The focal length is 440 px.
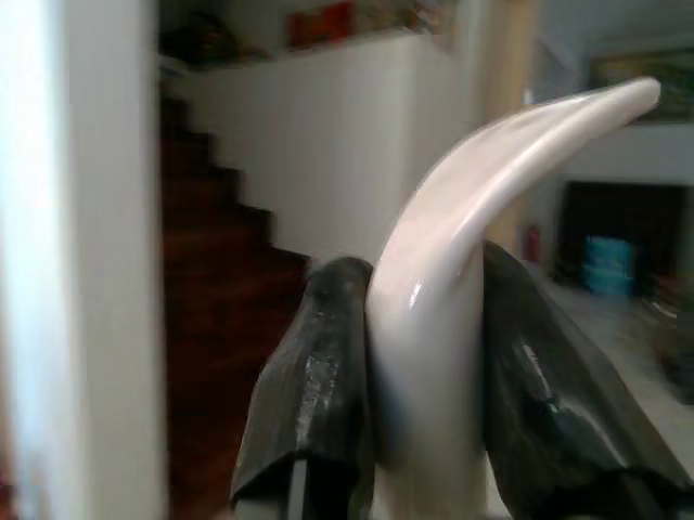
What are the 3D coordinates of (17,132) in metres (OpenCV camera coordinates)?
(-0.564, -0.208, 0.754)

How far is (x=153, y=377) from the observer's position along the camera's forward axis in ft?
2.600

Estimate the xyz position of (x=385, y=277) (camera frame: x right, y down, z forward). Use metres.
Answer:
(0.006, 0.004, 0.069)

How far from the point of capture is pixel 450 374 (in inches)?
2.57

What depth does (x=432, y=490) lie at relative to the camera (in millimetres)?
72

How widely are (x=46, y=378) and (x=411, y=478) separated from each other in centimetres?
94.7

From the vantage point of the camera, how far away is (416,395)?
66 mm

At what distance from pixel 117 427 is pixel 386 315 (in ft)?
2.809

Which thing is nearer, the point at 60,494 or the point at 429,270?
the point at 429,270

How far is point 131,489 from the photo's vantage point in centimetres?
80.2

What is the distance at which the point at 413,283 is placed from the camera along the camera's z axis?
0.207ft

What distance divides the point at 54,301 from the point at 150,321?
0.521ft

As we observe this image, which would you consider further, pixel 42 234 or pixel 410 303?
pixel 42 234

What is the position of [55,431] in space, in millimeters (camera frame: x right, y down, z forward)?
(-536, 326, 809)

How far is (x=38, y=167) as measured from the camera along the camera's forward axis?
73.0 cm

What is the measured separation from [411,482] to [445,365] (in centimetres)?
2.3

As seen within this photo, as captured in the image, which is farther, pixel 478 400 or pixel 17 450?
pixel 17 450

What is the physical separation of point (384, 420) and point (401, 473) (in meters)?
0.010

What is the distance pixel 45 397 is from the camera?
82.2 cm

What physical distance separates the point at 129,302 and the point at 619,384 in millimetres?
794

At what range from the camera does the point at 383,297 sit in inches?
2.65
